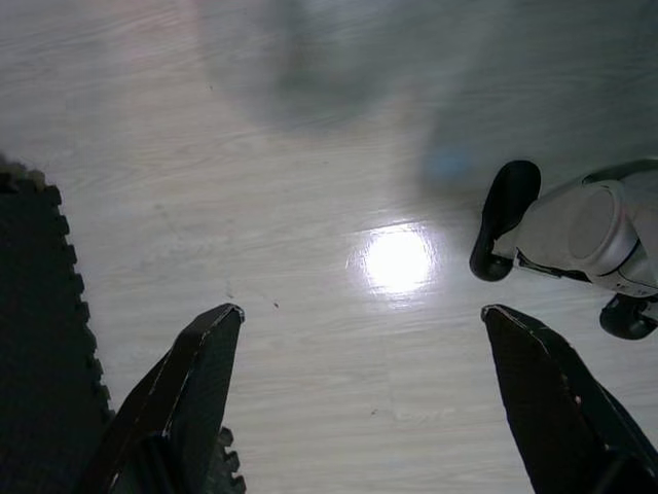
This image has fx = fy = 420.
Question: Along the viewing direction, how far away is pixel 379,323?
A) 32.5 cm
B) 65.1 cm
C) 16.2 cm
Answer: B

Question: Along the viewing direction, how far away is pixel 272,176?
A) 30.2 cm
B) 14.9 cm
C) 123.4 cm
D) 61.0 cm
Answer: D

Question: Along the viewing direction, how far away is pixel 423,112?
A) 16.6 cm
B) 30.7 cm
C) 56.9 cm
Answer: C

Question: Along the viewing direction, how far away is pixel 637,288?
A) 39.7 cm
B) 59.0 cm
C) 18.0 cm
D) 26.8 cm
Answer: D

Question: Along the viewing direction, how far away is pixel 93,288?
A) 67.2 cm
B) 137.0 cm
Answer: A

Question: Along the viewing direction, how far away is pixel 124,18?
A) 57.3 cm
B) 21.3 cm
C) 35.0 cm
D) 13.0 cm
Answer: A

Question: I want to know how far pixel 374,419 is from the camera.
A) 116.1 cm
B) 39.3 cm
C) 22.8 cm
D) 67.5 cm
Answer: D

